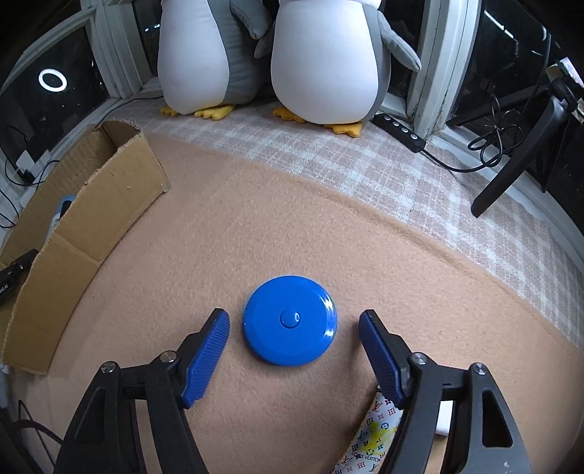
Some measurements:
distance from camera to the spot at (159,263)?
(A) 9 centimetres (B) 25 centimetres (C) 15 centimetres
(C)
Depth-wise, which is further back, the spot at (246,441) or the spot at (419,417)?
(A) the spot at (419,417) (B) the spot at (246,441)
(B)
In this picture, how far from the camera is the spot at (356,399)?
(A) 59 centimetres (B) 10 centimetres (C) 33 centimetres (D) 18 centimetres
(B)
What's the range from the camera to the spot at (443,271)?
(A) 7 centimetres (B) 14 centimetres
(B)
